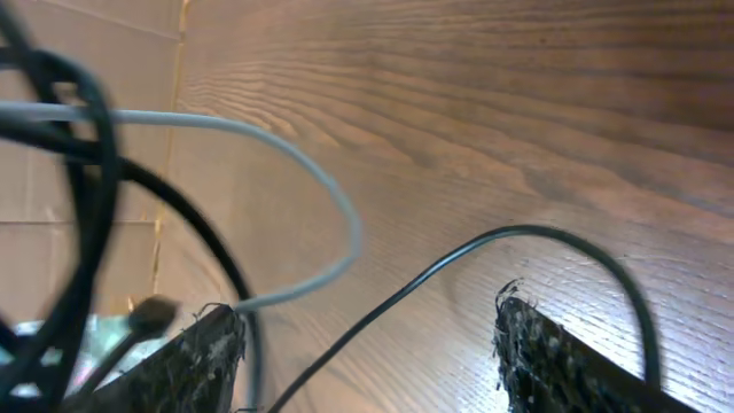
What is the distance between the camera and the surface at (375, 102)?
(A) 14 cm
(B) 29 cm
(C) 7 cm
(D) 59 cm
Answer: B
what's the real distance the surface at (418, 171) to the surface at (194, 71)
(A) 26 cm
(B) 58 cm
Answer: B
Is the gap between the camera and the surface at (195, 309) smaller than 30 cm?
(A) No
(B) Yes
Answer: A
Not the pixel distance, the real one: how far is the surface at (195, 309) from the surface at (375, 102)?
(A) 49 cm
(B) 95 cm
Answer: A
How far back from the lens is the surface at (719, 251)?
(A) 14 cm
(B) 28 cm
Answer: A
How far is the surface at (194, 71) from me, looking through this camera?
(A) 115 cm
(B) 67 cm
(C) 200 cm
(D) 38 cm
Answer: B
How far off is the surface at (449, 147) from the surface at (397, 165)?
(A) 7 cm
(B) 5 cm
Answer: B
